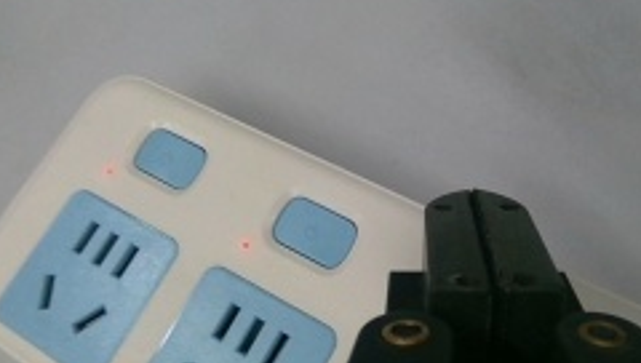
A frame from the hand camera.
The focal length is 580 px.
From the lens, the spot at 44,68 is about 0.209 m away.
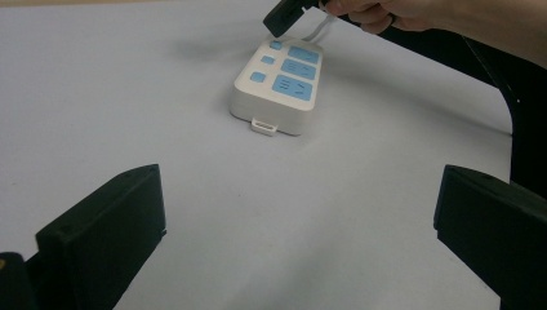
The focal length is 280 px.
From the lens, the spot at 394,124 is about 0.308 m away.
